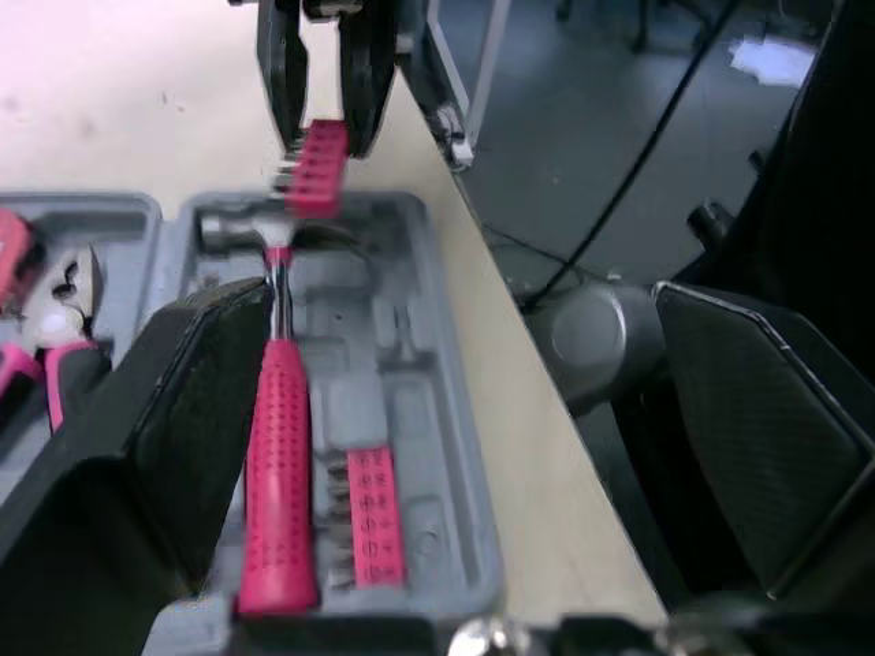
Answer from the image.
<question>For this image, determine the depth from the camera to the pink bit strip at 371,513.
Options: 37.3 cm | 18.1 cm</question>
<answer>18.1 cm</answer>
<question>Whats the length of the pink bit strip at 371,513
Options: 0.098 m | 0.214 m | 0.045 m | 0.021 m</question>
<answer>0.045 m</answer>
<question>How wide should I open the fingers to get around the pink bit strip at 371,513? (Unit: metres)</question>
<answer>0.016 m.</answer>
